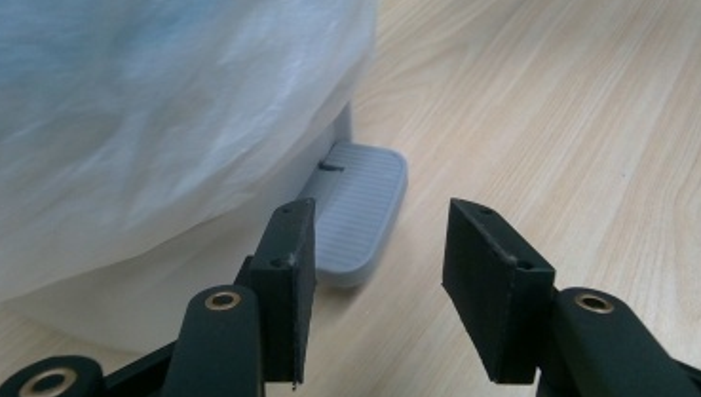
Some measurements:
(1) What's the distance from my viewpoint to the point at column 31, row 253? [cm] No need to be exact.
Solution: 8 cm.
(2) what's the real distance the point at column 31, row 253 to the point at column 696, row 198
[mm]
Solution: 251 mm.
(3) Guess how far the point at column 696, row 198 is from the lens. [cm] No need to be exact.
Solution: 19 cm.
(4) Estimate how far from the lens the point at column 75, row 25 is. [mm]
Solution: 61 mm.
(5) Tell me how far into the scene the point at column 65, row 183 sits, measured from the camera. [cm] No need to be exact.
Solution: 7 cm.
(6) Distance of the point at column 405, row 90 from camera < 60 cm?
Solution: Yes.
